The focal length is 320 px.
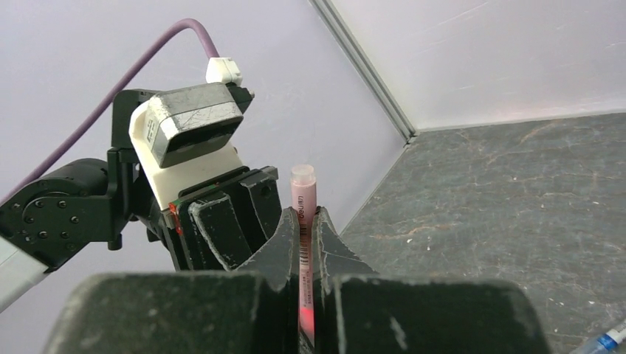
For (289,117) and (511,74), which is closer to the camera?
(511,74)

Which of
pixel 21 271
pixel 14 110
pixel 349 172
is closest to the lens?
pixel 21 271

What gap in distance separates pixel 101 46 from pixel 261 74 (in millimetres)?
302

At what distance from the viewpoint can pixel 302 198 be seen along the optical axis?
0.134 meters

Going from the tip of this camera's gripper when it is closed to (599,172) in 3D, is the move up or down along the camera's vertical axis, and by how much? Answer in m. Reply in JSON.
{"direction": "up", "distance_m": 0.024}

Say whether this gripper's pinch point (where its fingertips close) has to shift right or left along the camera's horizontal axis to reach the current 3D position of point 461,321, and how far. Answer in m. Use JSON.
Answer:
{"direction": "right", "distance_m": 0.016}

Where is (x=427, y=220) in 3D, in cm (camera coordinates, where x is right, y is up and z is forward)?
(21.6, -7.9, 59.4)

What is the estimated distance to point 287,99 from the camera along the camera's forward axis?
0.743m

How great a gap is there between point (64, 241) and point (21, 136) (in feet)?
1.377

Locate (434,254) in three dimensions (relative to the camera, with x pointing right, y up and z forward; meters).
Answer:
(0.204, -0.126, 0.527)

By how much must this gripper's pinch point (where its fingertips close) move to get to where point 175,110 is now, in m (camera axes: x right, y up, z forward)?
(-0.064, 0.049, 0.004)

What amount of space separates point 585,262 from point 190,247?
1.455ft

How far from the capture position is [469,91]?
0.691m

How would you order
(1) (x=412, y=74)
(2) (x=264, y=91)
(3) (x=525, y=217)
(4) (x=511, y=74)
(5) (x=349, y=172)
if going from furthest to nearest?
(5) (x=349, y=172) > (1) (x=412, y=74) > (2) (x=264, y=91) > (4) (x=511, y=74) > (3) (x=525, y=217)

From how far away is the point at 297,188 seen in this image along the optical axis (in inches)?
5.25

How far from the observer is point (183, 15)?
62.4 centimetres

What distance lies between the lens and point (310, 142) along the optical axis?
2.560ft

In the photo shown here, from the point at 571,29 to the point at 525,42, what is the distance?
6.3 cm

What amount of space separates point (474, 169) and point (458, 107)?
198 mm

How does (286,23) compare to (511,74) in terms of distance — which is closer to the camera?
(511,74)

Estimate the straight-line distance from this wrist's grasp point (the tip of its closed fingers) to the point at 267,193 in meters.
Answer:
0.058

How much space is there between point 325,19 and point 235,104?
692mm

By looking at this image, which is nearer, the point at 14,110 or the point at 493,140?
the point at 14,110

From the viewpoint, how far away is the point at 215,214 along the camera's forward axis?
17.5 cm

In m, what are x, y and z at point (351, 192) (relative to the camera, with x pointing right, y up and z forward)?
(0.107, -0.037, 0.848)

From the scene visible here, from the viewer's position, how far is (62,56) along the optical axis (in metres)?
0.534

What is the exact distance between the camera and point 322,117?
2.597 ft
